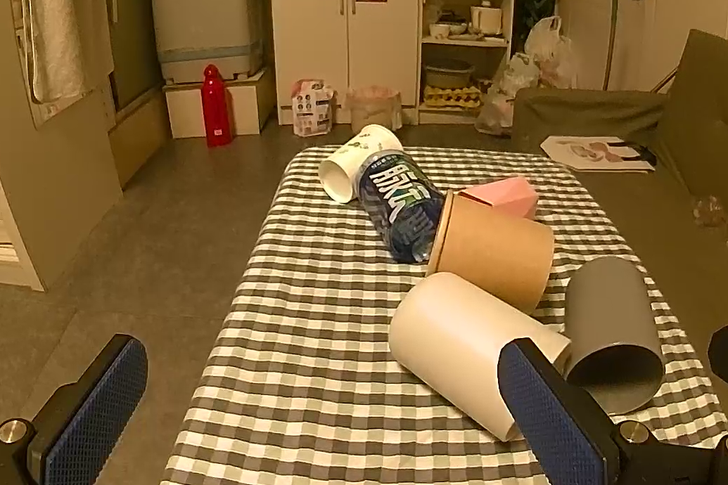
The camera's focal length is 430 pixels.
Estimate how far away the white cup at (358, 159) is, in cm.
49.4
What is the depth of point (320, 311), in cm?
33.8
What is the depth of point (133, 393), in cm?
9.5
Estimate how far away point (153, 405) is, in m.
0.819
